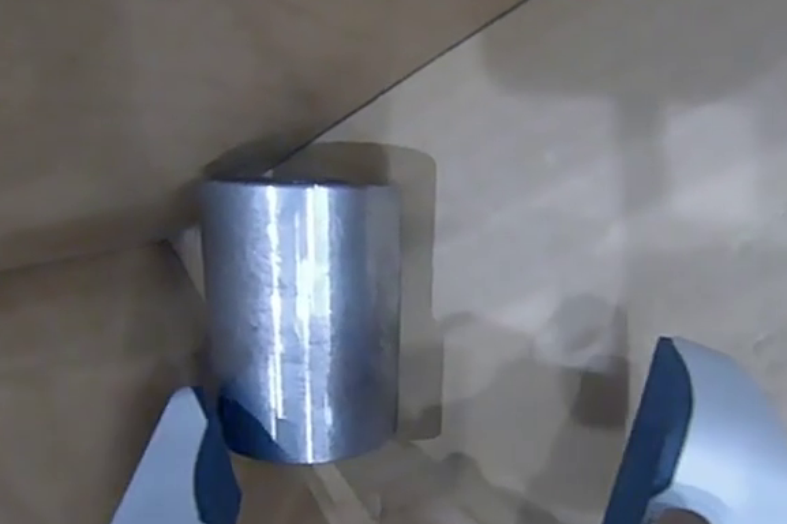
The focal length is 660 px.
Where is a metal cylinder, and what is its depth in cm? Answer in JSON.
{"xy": [299, 255], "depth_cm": 12.8}
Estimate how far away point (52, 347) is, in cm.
13.6
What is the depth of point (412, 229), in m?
0.153
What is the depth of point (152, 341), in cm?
15.8
